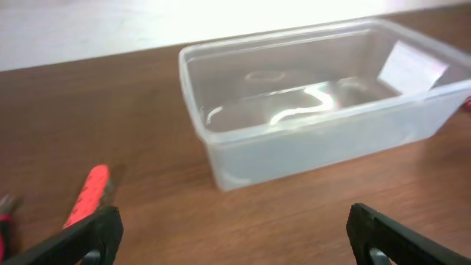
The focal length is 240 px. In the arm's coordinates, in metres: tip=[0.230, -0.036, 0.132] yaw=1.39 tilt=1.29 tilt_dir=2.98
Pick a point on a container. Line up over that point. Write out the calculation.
Container: at (307, 99)
Spot straight below the gripper: below the image
Offset right in the image ≈ 0.110 m
Offset up in the image ≈ 0.281 m
Image right, in the arm's axes = (cos(yaw), sin(yaw)) = (cos(1.39), sin(1.39)) = (0.180, 0.984)
Image up, in the arm's axes = (-sin(yaw), cos(yaw)) = (-0.984, 0.180)
Move = offset right × image right + offset up × image up = 0.110 × (0.180, 0.984) + 0.281 × (-0.984, 0.180) = (-0.257, 0.159) m
Target = tip + move = (0.230, -0.036) + (-0.257, 0.159) = (-0.027, 0.123) m
Length of the move = √((-0.257)² + 0.159²) = 0.302 m
Lined up already (within 0.02 m)? 0.302 ≥ 0.02, so no
